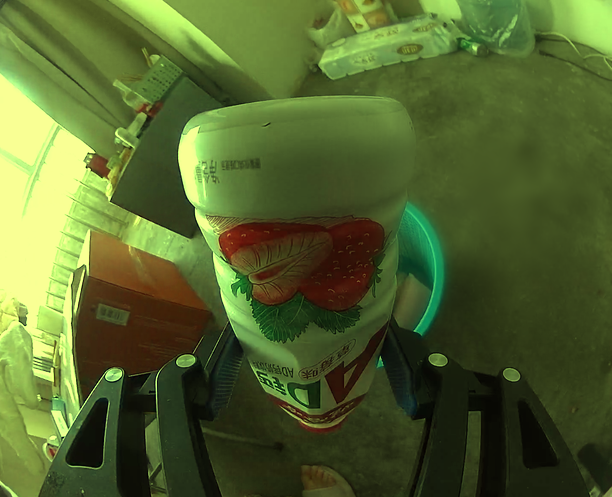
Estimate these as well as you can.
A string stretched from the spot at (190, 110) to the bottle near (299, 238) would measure 1.038 metres.
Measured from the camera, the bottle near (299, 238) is 0.064 metres away.
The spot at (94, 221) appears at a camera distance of 1.672 metres.
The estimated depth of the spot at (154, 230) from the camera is 1.358 metres.
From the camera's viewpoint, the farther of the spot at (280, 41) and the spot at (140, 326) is the spot at (280, 41).
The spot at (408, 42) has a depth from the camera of 0.617 metres.
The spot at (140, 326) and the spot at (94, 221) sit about 1.737 metres from each other.
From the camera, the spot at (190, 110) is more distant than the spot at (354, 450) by 0.420 metres.
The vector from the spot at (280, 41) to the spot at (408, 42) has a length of 0.544 metres.
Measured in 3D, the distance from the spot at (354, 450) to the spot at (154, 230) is 1.466 metres.
